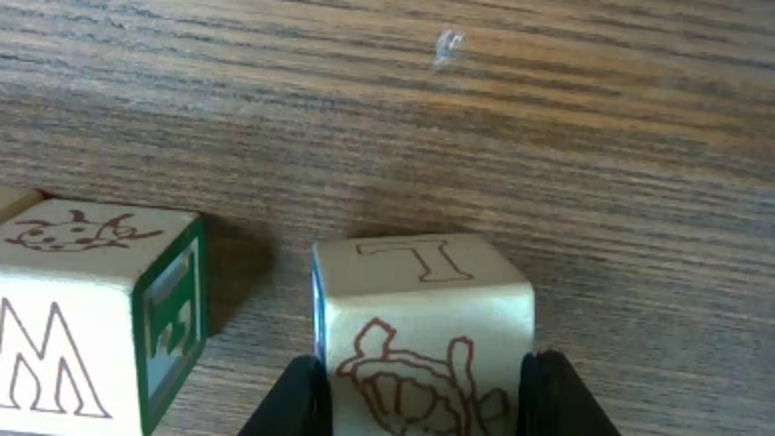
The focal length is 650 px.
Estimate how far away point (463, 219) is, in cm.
12.0
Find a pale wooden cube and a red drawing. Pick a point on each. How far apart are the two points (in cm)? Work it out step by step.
Pale wooden cube: pixel (423, 301), depth: about 9.2 cm
Red drawing: pixel (429, 409), depth: about 9.5 cm
Offset in the image plane: about 1.6 cm
Depth offset = 9.5 - 9.2 = 0.3 cm
Distance = sqrt(offset in the image plane^2 + depth offset^2) = sqrt(1.6^2 + 0.3^2) = 1.6 cm
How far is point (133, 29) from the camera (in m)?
0.112
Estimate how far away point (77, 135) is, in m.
0.118
